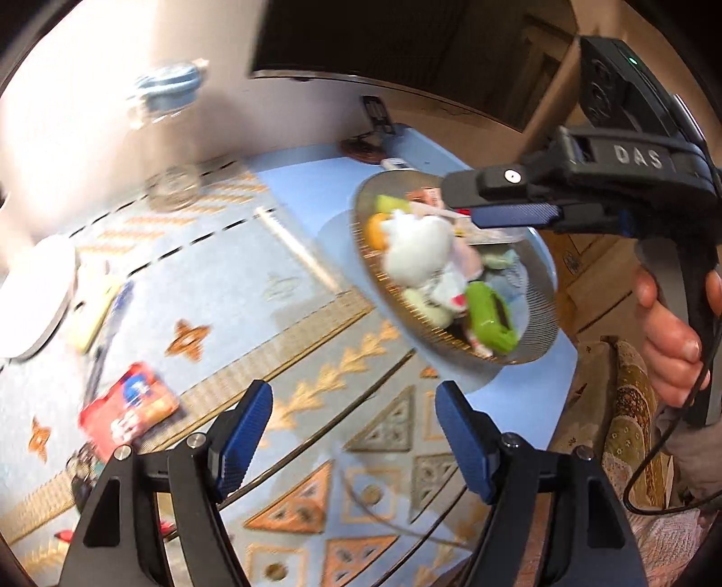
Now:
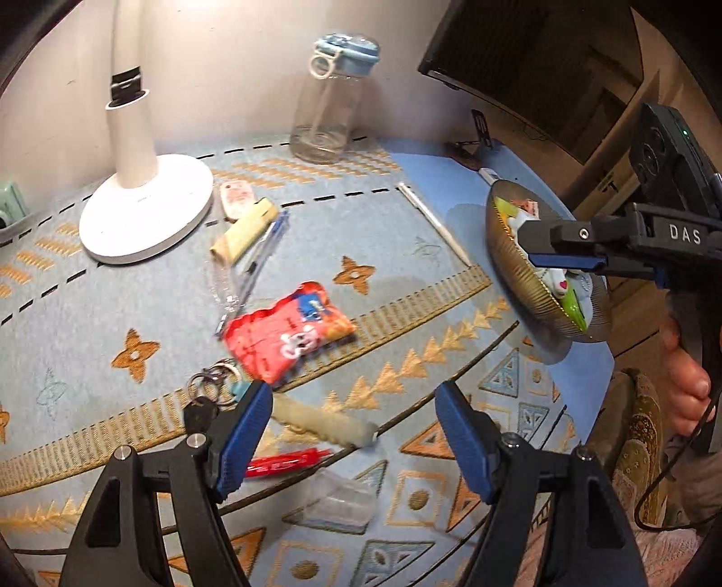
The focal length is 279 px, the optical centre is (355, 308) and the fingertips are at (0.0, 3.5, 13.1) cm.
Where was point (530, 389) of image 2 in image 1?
[432, 435]
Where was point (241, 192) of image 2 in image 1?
[100, 267]
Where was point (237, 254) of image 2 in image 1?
[88, 341]
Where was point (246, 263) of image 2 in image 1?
[95, 348]
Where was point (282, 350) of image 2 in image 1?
[113, 436]
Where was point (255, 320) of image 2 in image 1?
[97, 408]
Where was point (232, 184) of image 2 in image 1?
[94, 259]
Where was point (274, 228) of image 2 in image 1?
[117, 304]
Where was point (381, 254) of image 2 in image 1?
[222, 307]
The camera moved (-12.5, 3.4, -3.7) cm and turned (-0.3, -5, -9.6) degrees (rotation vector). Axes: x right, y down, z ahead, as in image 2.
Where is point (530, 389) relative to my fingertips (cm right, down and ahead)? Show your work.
Match in image 1: (432, 435)
Lens distortion: too large to triangulate
Depth by eye ≈ 25.6 cm
Right of the camera ≈ 19.4 cm
Down from the camera ≈ 9.0 cm
Offset = (right, down, depth) - fingertips = (19.4, 9.0, 25.6) - (0.0, 3.5, 13.1) = (19.4, 5.5, 12.5) cm
Between the fingers? no
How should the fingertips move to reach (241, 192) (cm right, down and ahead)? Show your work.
Match in image 1: (100, 267)
Lens distortion: too large to triangulate
Depth by eye ≈ 24.6 cm
Right of the camera ≈ -11.5 cm
Down from the camera ≈ -11.6 cm
Offset = (right, down, depth) - fingertips = (-11.5, -11.6, 24.6) - (0.0, 3.5, 13.1) = (-11.5, -15.1, 11.5) cm
Between the fingers? no
